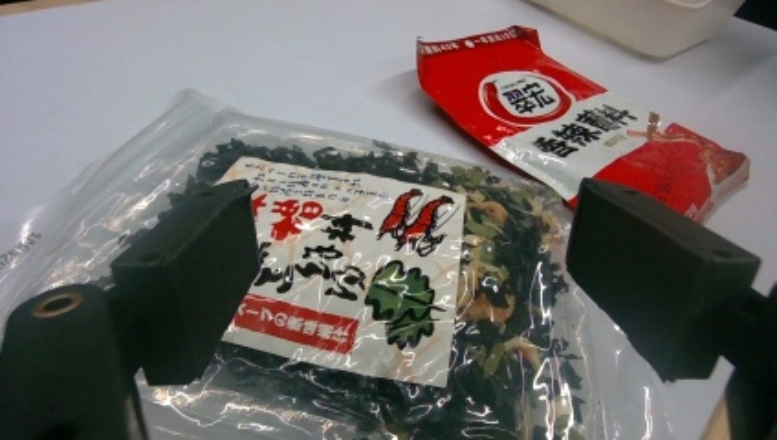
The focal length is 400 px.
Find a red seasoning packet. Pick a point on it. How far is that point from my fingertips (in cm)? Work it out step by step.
Where the fingertips would meet: pixel (406, 202), depth ≈ 10.8 cm
Red seasoning packet: pixel (541, 114), depth ≈ 28.9 cm
Ahead = object depth - fingertip depth = 28.9 - 10.8 = 18.1 cm
Right of the fingertips ≈ 10.7 cm
Down from the fingertips ≈ -7.2 cm
Straight-line distance = sqrt(ahead^2 + right^2 + down^2) = sqrt(18.1^2 + 10.7^2 + (-7.2)^2) = 22.2 cm
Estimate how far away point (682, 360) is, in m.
0.074
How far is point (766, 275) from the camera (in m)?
0.216
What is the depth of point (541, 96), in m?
0.308
